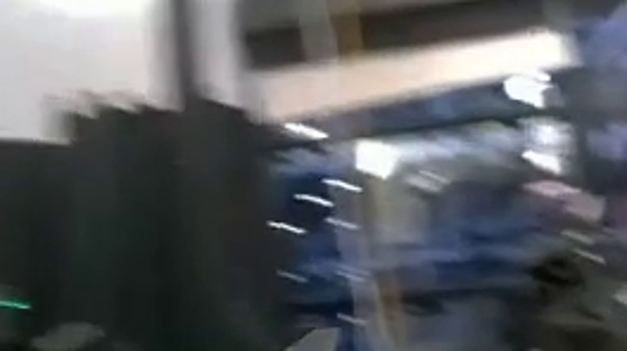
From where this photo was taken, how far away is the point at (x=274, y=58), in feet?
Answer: approx. 9.6 feet
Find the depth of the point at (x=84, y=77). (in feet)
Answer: approx. 7.8 feet
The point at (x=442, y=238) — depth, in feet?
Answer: approx. 9.2 feet
